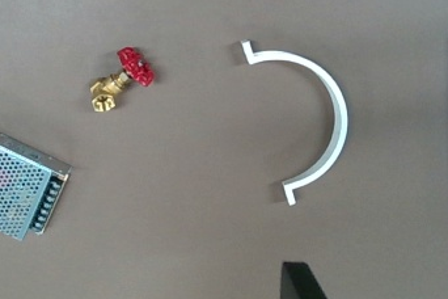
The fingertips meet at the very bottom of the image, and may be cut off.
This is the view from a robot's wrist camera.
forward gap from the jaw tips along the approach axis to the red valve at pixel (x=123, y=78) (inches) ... 16.1
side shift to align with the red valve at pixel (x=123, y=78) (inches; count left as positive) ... 1.3
